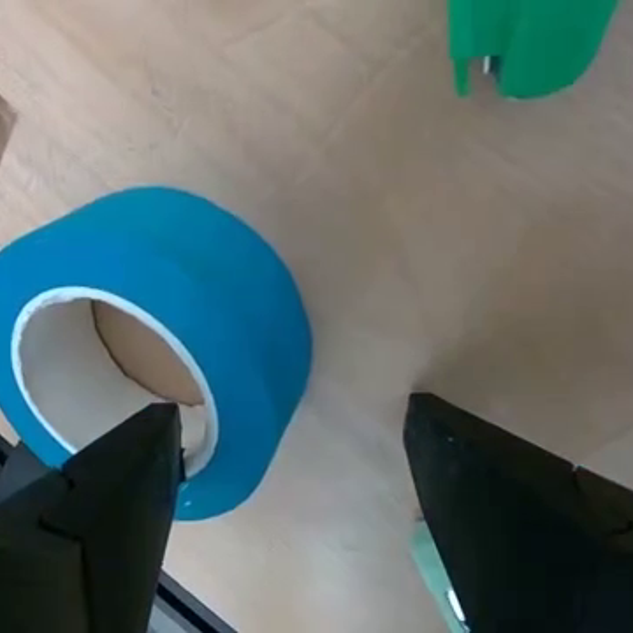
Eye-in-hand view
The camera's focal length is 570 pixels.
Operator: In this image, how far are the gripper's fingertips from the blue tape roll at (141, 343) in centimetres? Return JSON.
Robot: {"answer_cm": 3.7}
